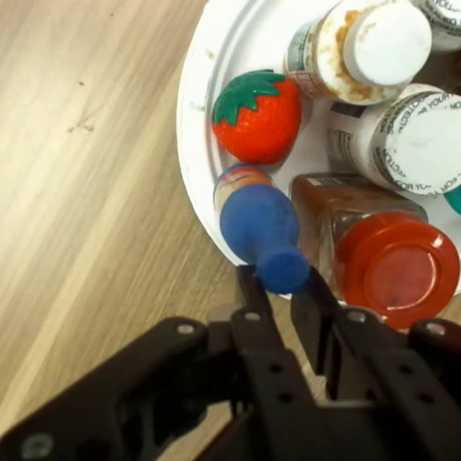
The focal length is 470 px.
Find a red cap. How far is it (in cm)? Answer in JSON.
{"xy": [397, 255], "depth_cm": 16.8}
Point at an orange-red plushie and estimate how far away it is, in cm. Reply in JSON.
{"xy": [257, 107], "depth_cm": 21.6}
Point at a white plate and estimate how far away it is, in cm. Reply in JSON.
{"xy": [246, 27], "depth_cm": 23.9}
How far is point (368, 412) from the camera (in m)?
0.094
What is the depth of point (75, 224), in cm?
28.2
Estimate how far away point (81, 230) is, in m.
0.283
